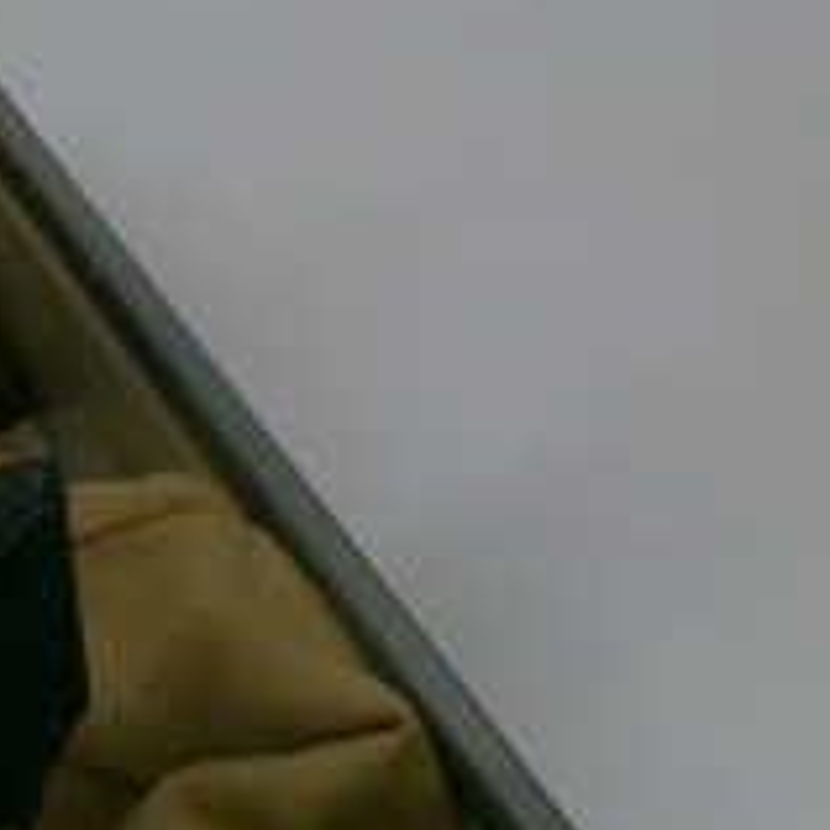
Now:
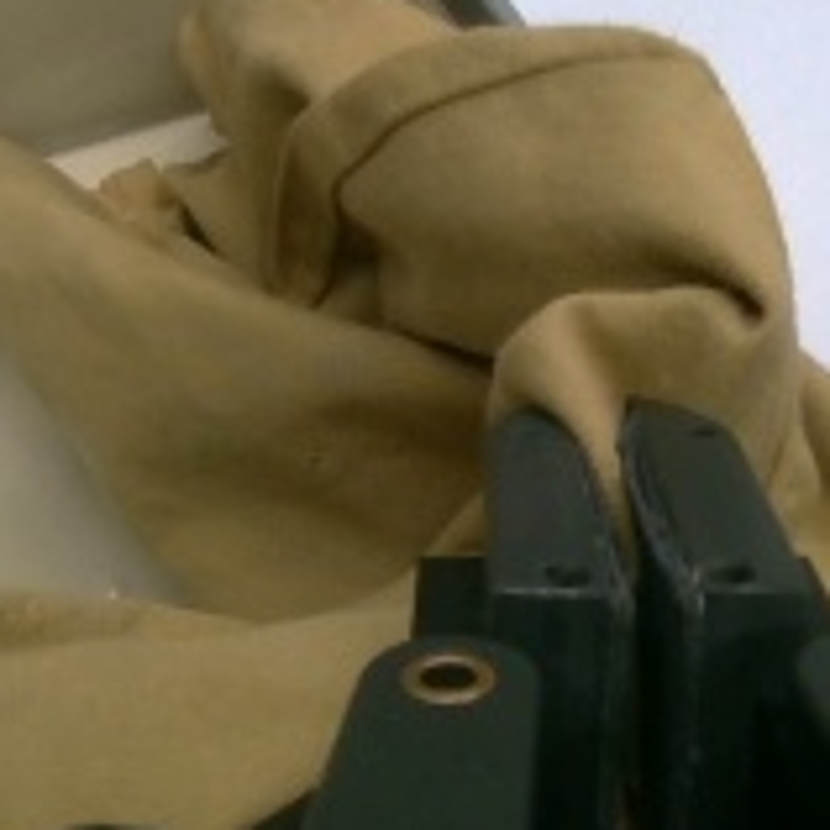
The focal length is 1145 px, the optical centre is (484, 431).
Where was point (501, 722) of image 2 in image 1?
on the gripper
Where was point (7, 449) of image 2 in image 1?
out of view
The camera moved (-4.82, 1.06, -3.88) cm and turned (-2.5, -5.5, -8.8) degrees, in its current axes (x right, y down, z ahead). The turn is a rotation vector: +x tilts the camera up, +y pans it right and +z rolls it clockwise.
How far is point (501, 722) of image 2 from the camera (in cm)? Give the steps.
In image 1: it moves with the camera, so can't triangulate
Depth ~ 6.8 cm
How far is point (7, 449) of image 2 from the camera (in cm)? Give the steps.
In image 1: out of view, so can't triangulate
Depth ~ 24.4 cm
